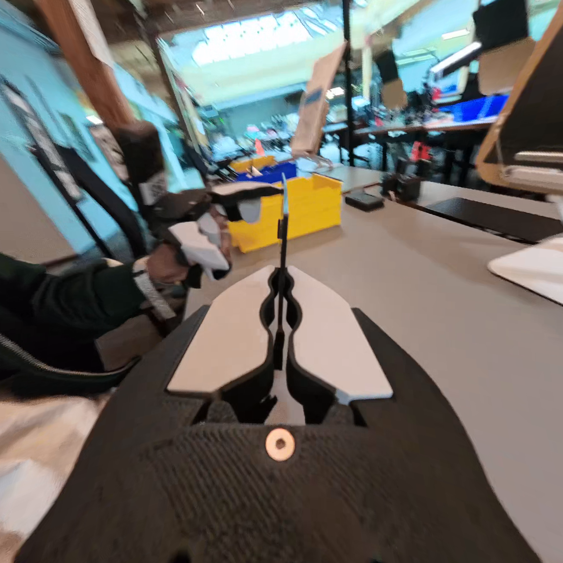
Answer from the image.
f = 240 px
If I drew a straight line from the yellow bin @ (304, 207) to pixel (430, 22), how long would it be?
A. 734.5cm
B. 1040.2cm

A

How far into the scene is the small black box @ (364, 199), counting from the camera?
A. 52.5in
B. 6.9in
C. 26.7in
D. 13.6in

C

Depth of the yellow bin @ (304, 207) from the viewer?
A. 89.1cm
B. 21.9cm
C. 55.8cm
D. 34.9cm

C

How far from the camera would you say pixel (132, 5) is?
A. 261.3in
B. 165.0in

B

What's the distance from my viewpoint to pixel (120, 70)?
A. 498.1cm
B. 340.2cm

A

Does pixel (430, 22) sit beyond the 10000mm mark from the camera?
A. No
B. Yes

A

